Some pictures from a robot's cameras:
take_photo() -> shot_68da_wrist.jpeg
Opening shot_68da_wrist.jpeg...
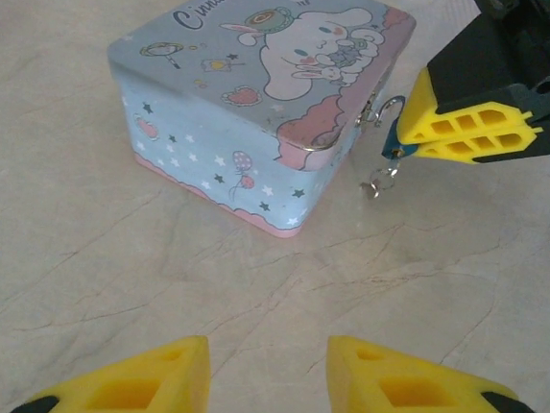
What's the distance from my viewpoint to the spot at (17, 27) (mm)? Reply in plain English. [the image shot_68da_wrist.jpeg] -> The distance from the camera to the spot at (17, 27) is 324 mm.
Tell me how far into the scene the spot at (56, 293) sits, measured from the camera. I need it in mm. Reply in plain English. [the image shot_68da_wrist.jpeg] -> In camera coordinates, the spot at (56, 293) has a depth of 185 mm.
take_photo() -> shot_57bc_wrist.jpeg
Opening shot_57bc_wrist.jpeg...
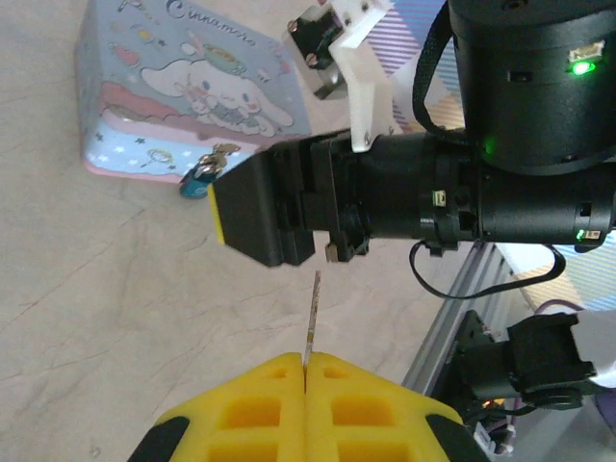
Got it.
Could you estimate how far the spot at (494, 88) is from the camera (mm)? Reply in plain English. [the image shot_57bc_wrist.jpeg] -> The spot at (494, 88) is at a depth of 115 mm.
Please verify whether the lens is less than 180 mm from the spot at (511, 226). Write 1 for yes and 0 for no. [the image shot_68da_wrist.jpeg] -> 0
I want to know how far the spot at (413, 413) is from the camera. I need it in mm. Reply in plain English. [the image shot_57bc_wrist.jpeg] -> Relative to the camera, the spot at (413, 413) sits at a depth of 64 mm.
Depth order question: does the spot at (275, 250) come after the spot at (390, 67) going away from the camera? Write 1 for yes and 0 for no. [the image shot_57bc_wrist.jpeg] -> 0
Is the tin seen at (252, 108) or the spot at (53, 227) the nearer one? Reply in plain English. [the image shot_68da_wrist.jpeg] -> Of the two, the tin seen at (252, 108) and the spot at (53, 227), the one nearest the camera is the tin seen at (252, 108).
